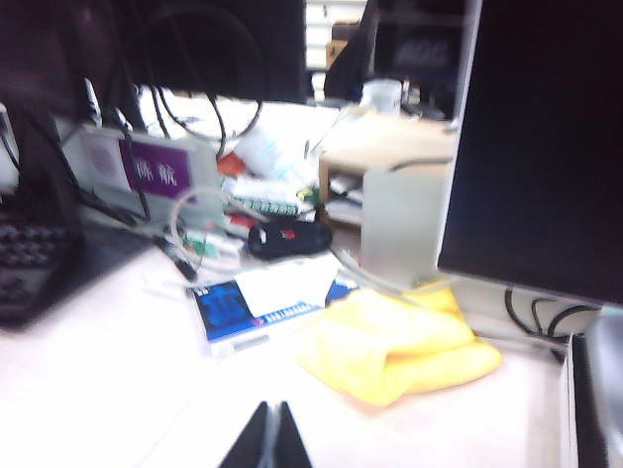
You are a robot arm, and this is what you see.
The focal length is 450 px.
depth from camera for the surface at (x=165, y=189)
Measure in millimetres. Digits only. 619
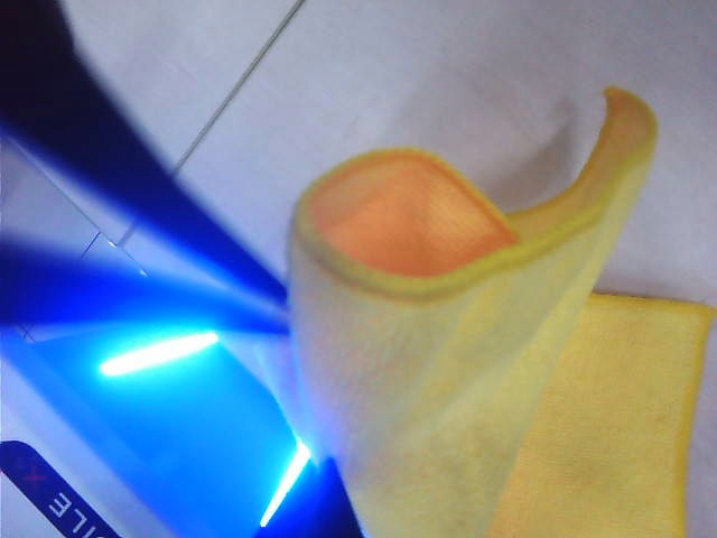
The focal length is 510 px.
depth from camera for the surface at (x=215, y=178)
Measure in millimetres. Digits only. 258
